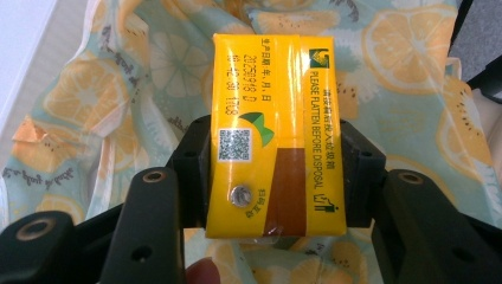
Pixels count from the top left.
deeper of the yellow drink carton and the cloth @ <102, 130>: The cloth.
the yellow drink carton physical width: 4.4cm.
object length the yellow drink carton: 7.0cm.
